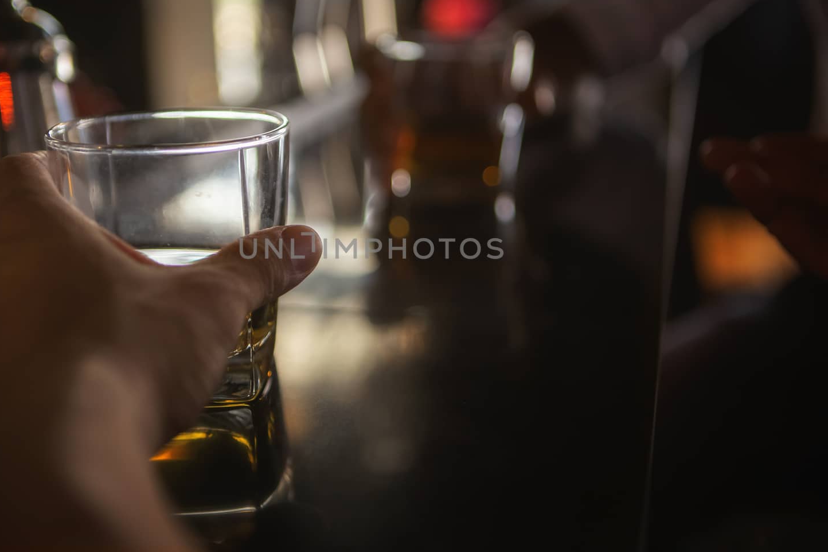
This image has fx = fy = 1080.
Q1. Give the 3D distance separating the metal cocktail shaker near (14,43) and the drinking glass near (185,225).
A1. 17.1 cm

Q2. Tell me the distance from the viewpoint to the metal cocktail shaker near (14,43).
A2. 47.8 cm

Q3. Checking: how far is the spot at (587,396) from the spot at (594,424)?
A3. 1.9 cm

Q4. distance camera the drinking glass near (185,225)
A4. 36.2 cm

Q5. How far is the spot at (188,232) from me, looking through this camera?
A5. 36.2 cm

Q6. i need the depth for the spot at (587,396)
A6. 36.8 cm

